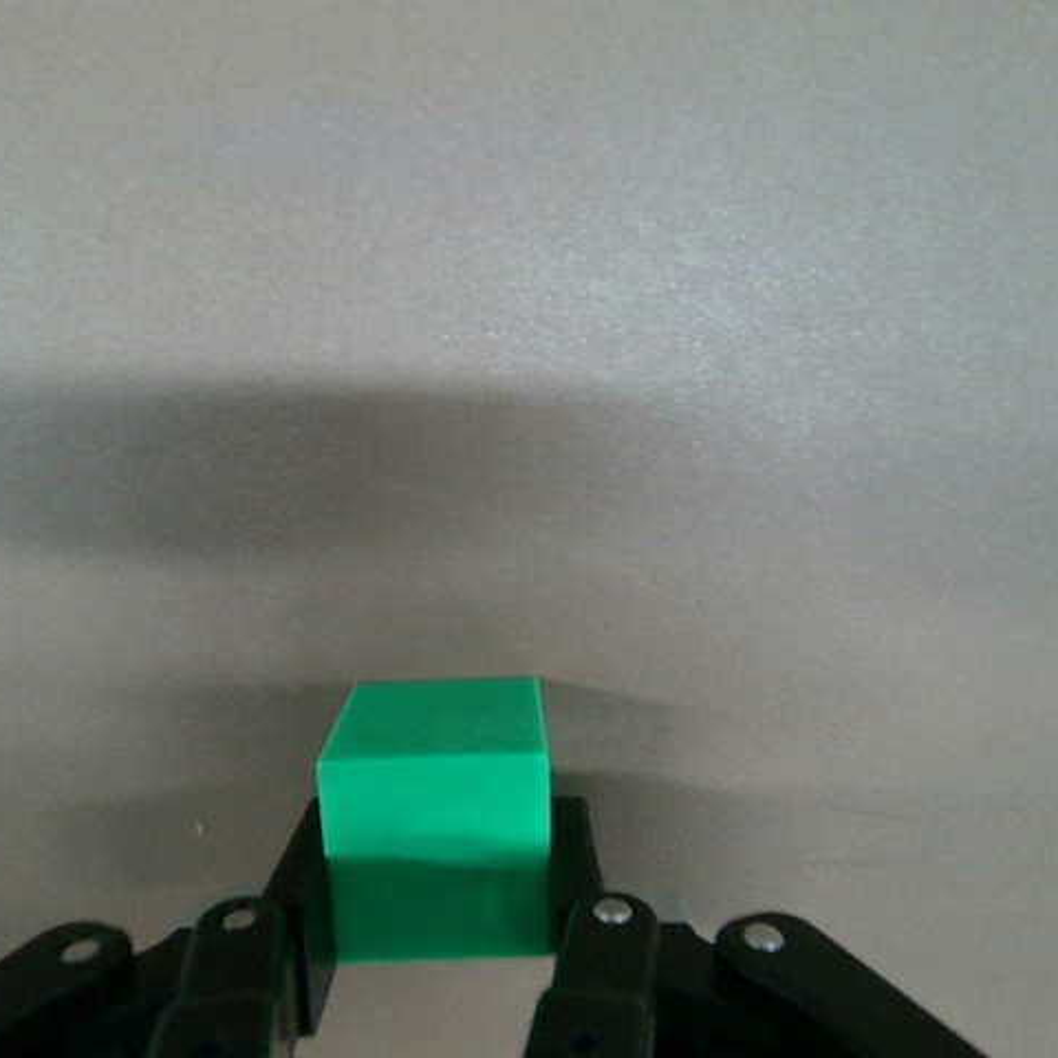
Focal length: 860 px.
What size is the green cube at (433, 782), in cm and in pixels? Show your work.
True span ≈ 4.5 cm
Endpoints: (431, 682), (439, 960)
Span in the image = √((439 − 431)² + (960 − 682)²) = 278 px
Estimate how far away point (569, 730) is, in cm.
15.9
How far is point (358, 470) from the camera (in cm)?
15.1
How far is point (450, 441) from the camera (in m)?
0.15
